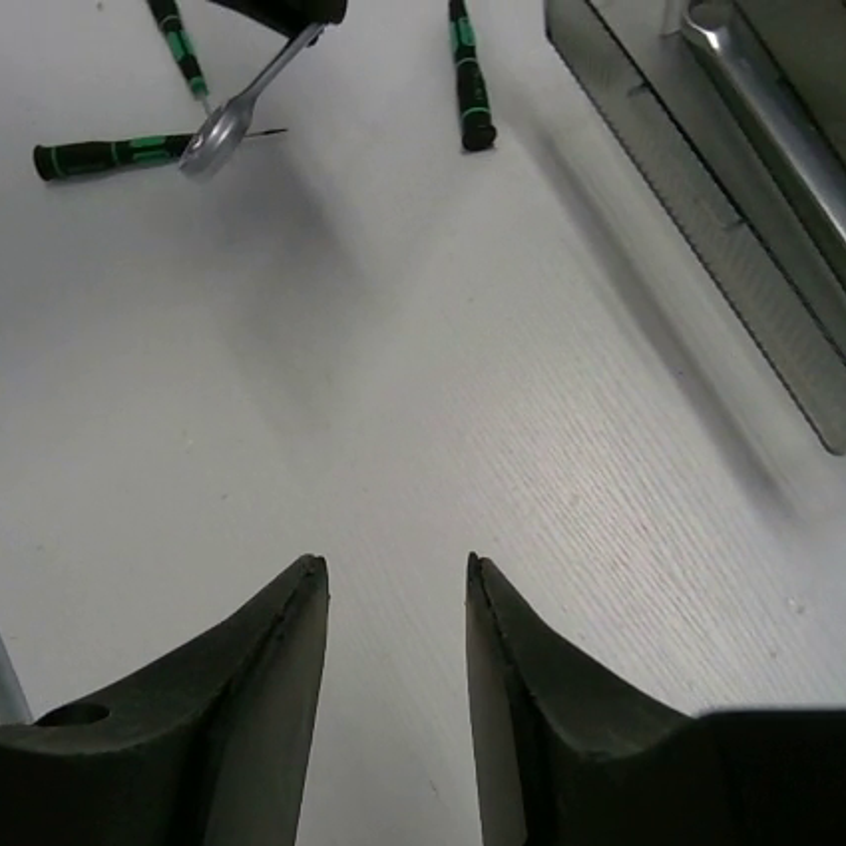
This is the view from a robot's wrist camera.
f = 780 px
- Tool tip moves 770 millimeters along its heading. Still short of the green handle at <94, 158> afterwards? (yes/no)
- No.
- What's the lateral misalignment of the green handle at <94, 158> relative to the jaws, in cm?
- Measured sideways from the fingers, the position of the green handle at <94, 158> is 18.7 centimeters left.
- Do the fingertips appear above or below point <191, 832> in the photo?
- The fingertips appear above point <191, 832> in the photo.
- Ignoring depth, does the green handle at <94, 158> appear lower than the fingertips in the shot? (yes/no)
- No.
